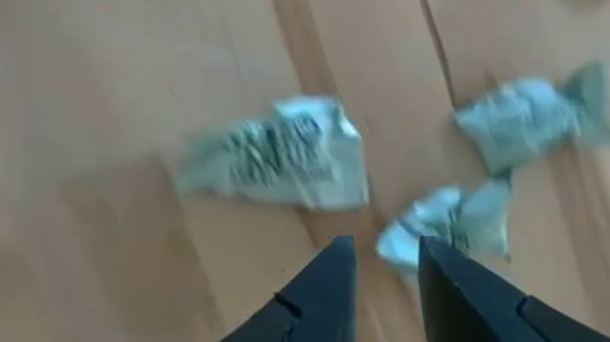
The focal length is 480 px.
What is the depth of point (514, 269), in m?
0.15
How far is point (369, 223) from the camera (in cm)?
14.7
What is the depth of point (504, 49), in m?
0.15
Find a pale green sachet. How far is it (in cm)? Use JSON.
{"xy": [529, 115], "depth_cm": 14.3}
